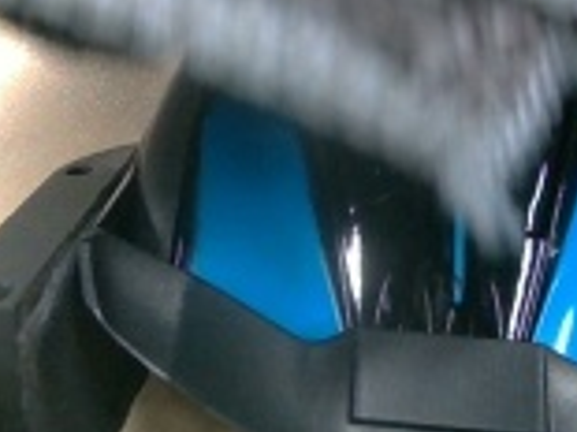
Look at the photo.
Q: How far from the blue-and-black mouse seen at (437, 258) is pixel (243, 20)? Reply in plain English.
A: Taking depth into account, pixel (243, 20) and the blue-and-black mouse seen at (437, 258) are 2.9 cm apart.
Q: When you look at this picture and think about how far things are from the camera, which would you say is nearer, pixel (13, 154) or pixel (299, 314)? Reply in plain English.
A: Comparing pixel (13, 154) with pixel (299, 314), the nearer to the camera is pixel (299, 314).
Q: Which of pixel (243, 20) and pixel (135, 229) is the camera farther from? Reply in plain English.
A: Between pixel (243, 20) and pixel (135, 229), the object deeper in the scene is pixel (135, 229).
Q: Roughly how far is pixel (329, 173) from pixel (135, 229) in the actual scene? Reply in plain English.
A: The straight-line distance between pixel (329, 173) and pixel (135, 229) is 1.9 cm.
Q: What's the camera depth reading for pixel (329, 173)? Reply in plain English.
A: Pixel (329, 173) appears at a camera distance of 7.6 cm.
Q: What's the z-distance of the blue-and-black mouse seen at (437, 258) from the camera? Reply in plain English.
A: The camera is separated from the blue-and-black mouse seen at (437, 258) by 7.2 cm.
